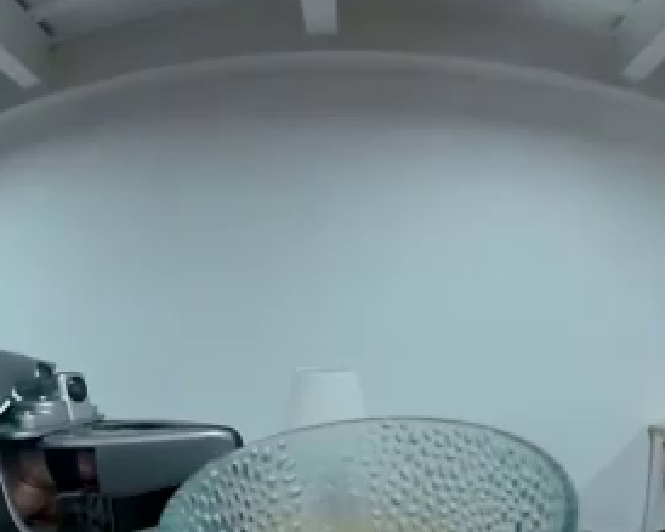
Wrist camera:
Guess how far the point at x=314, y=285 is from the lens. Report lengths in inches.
62 in
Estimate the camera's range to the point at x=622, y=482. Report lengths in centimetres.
127 cm
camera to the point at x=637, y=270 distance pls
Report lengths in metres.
1.51 m
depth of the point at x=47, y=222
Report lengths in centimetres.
177 cm
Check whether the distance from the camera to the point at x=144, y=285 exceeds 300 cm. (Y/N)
N
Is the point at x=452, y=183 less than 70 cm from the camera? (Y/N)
N
